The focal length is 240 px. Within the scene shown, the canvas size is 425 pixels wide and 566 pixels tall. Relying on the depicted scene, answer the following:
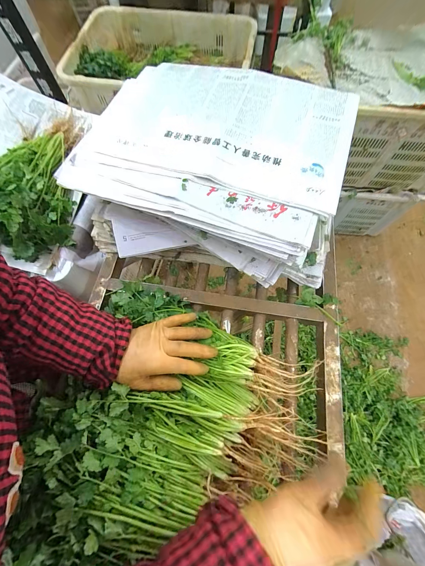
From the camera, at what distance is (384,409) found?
1055mm

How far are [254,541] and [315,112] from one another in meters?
0.583

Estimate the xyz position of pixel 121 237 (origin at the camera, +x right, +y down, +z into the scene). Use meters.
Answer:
(-0.166, -0.083, 0.445)

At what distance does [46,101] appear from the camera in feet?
1.812

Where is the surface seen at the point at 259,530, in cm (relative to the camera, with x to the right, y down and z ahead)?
(4.3, 22.9, 22.5)

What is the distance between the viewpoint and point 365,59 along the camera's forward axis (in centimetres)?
94.1

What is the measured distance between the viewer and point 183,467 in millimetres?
323

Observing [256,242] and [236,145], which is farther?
[236,145]

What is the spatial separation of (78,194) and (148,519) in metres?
0.552

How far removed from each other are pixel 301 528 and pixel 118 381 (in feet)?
0.839

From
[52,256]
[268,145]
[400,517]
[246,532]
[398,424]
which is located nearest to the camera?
[246,532]

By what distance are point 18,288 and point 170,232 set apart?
0.235 meters

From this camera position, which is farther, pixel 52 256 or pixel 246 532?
pixel 52 256

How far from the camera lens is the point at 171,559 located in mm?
222

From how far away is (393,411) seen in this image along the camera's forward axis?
1.061 m

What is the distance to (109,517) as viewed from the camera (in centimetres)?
27.6

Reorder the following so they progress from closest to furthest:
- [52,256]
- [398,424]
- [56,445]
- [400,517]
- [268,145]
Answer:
1. [56,445]
2. [268,145]
3. [52,256]
4. [400,517]
5. [398,424]

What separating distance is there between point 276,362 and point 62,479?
32.0 centimetres

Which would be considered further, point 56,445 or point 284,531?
point 56,445

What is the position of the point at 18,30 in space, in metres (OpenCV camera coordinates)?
(-0.452, -0.589, 0.569)

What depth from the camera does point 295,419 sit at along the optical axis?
1.177 ft

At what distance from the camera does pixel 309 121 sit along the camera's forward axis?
41.9 cm

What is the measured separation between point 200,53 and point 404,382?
1.719 meters
